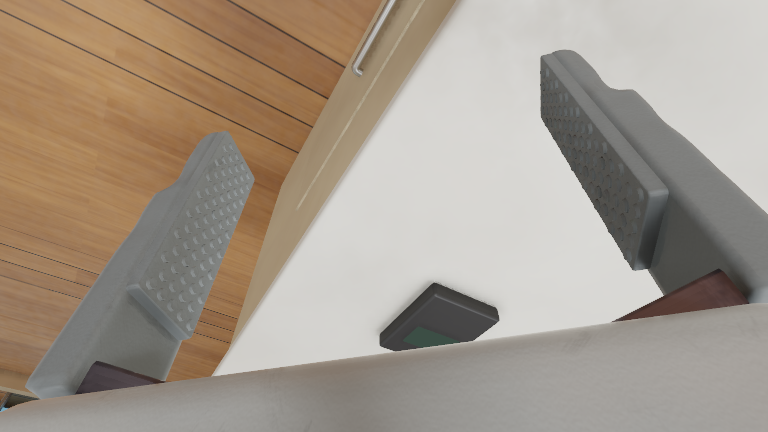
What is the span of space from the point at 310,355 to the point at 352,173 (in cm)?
45.8

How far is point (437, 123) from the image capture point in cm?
50.0

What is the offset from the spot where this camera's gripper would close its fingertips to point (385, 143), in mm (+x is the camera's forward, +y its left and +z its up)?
(376, -2, 59)

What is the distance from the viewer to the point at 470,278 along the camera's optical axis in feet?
2.243

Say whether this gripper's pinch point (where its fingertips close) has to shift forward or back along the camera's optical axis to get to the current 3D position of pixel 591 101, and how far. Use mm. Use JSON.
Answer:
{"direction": "back", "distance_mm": 41}

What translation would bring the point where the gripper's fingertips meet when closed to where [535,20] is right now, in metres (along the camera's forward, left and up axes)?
(0.281, -0.155, 0.168)

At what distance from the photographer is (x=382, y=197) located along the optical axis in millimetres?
574

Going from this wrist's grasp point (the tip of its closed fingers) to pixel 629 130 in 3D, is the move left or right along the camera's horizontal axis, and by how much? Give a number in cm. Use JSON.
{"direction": "right", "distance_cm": 5.3}

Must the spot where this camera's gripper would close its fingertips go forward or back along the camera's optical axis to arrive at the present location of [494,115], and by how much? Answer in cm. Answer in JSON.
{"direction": "forward", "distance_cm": 35.0}

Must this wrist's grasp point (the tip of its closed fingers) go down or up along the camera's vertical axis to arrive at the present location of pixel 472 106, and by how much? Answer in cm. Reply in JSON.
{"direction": "up", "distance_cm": 9.6}

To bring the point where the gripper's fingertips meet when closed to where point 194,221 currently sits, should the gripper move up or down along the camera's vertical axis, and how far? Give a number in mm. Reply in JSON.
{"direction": "down", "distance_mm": 33}

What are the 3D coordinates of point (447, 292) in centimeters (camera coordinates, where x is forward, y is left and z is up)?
(68.4, -10.5, -12.6)

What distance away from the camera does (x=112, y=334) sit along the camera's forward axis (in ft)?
0.285

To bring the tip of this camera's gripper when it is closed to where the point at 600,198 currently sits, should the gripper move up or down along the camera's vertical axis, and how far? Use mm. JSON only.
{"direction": "down", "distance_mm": 27}

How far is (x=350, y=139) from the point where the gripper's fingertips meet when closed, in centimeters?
65.5

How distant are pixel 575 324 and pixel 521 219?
30.0cm

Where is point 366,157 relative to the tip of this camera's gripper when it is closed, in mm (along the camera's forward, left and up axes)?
(389, 22, 43)

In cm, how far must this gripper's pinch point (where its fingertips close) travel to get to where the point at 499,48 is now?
35.6

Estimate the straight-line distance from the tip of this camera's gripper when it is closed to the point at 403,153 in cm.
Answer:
38.9

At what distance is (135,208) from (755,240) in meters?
2.061
